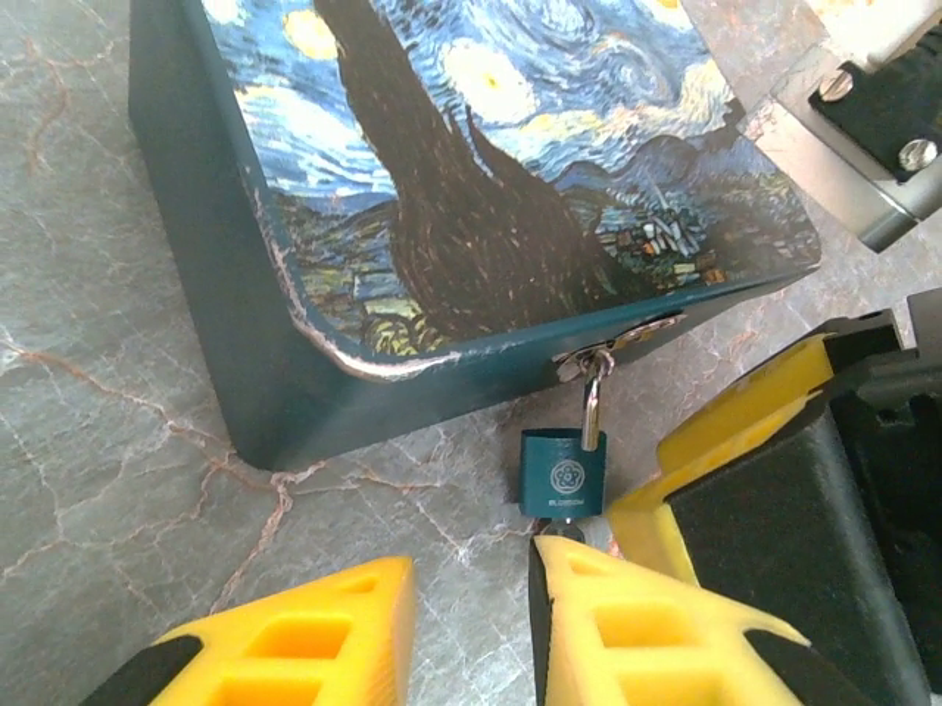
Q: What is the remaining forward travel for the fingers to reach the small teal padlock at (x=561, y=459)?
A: 2.6 inches
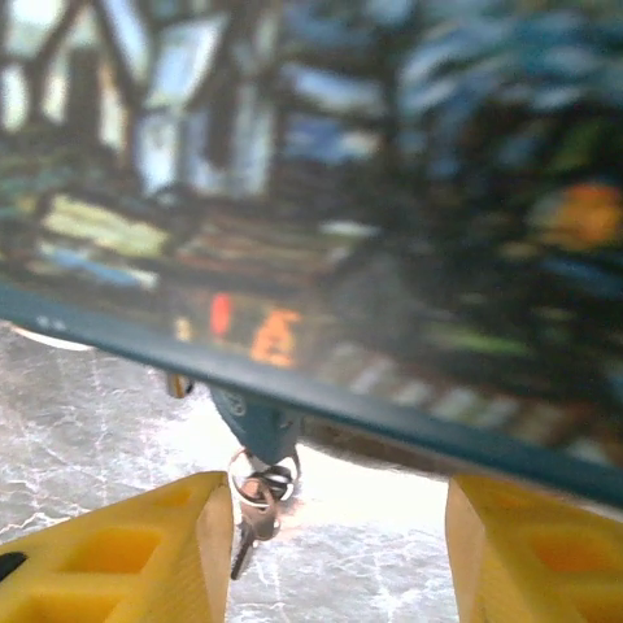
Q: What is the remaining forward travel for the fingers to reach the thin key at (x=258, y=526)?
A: 0.7 inches
